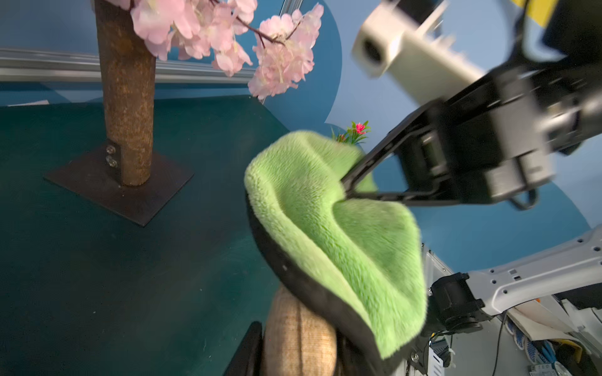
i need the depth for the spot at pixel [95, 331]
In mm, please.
Approximately 228 mm.
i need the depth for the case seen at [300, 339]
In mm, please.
Approximately 69 mm.
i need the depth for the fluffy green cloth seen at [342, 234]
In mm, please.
Approximately 96 mm.
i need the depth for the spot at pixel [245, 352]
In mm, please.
Approximately 70 mm.
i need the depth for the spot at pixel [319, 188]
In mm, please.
Approximately 116 mm.
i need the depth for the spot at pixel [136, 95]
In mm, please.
Approximately 243 mm.
